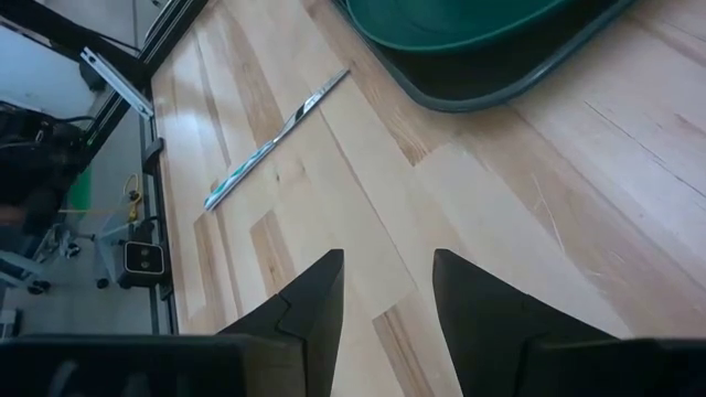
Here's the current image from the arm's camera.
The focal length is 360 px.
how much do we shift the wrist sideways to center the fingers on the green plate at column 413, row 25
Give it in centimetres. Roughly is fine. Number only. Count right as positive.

4

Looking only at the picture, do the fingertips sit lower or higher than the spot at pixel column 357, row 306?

higher

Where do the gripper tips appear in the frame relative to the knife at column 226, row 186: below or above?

below

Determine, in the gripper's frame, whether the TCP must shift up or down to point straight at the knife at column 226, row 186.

down

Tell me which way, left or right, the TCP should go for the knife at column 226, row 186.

left

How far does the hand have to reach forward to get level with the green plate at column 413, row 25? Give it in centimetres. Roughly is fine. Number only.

23

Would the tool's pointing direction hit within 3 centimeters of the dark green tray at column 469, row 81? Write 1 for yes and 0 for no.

0

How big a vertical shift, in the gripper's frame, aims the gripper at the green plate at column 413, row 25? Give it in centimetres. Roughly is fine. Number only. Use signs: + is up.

9

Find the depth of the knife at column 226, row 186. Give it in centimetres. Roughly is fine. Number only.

41

